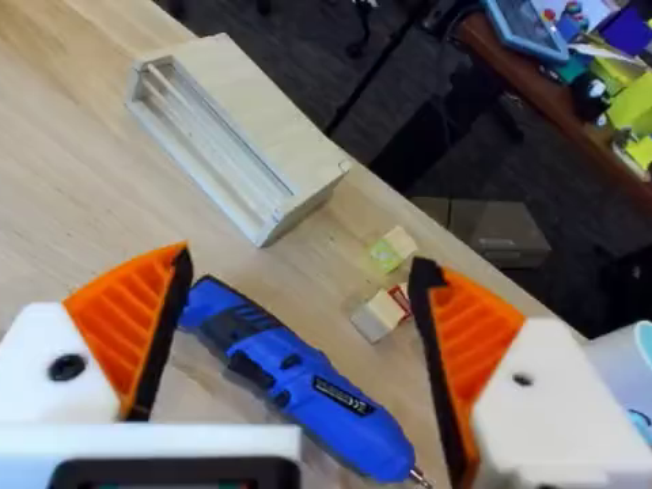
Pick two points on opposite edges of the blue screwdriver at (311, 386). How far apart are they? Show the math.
True span ≈ 4.9 cm
Endpoints: (287, 417), (331, 361)
Apparent span = sqrt((331 - 287)^2 + (417 - 361)^2) = 71 px
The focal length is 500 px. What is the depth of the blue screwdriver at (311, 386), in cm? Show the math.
Distance from the camera = focal length * true span / apparent span = 500 * 4.9 / 71 = 34.5 cm
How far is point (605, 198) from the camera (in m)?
2.895
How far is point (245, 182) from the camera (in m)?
0.438
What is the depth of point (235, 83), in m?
0.452
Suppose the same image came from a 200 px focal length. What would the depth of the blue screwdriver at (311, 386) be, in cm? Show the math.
Distance from the camera = focal length * true span / apparent span = 200 * 4.9 / 71 = 13.8 cm
